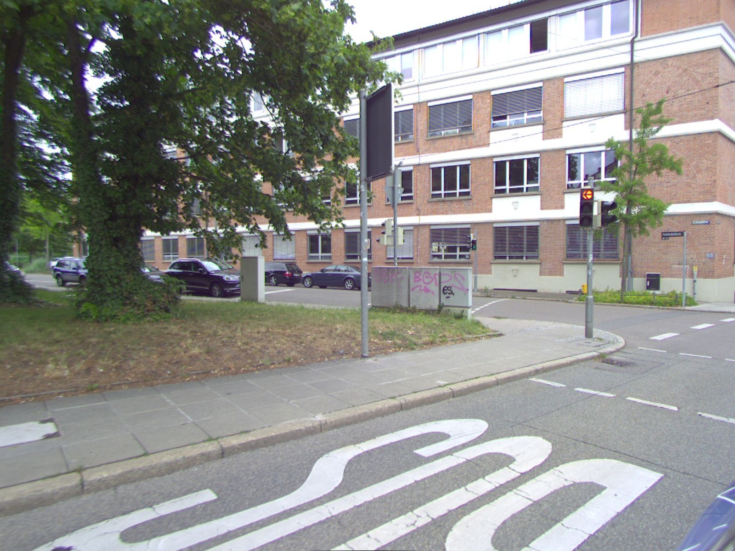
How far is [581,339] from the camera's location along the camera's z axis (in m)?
9.49

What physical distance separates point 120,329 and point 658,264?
942 inches

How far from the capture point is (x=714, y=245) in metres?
21.5

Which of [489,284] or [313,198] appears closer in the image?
[313,198]

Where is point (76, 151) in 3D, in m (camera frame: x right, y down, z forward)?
(-5.00, -2.05, 7.81)

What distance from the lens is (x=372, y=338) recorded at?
802cm

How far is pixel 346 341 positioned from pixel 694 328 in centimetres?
963

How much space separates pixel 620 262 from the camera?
2333 cm

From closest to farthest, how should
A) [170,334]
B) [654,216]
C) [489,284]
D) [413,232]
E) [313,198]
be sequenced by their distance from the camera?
[170,334], [313,198], [654,216], [489,284], [413,232]

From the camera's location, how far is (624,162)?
20.0 metres

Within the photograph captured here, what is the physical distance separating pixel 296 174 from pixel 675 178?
2112cm

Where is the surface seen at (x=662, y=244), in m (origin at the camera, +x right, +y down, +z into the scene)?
(14.50, -1.45, 22.45)

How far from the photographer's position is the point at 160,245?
133 feet

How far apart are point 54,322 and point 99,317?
27.9 inches

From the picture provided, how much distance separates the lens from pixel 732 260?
2298 cm

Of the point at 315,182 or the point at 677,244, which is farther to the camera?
the point at 677,244

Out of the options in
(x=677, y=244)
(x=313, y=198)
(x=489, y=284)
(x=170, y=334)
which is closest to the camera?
(x=170, y=334)

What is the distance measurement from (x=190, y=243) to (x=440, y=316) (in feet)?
110

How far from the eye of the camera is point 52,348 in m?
5.68

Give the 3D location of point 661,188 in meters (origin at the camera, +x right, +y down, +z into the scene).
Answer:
(14.41, -4.13, 22.39)

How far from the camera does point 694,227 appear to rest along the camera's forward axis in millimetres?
21795

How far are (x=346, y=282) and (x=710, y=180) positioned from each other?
18.4 meters

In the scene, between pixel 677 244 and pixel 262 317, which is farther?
pixel 677 244
